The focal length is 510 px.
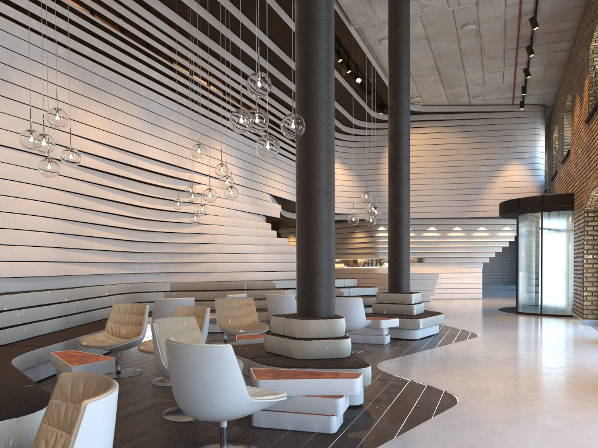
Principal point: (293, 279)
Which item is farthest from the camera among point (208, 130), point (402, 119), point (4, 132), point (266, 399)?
point (208, 130)

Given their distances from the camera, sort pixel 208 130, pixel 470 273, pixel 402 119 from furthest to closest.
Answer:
pixel 470 273
pixel 208 130
pixel 402 119

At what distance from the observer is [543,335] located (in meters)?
8.58

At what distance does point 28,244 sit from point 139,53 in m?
3.55

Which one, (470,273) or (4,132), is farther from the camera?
(470,273)

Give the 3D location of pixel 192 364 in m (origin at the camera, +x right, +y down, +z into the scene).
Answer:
(-0.56, 0.48, 2.88)

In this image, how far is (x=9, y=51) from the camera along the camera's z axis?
5.68m

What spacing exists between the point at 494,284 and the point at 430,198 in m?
16.7

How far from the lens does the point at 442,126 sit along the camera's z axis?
16.3m

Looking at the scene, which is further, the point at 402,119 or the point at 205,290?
the point at 205,290

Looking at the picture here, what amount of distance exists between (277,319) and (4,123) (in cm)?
373

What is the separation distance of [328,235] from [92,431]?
340 cm

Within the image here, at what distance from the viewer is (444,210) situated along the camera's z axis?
1643 cm

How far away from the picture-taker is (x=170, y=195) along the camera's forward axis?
347 inches

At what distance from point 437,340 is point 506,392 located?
3322 millimetres

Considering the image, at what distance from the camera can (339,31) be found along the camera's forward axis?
411 inches

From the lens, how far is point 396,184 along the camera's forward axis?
349 inches

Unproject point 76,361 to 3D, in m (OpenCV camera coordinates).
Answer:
(-1.89, 0.72, 4.49)

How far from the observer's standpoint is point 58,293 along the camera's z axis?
6530 mm

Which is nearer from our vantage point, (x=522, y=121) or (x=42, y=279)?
(x=42, y=279)

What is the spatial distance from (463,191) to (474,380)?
40.1ft

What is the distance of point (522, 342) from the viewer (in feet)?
25.9

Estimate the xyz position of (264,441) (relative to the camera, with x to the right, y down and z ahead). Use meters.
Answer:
(-0.19, 1.10, 3.50)
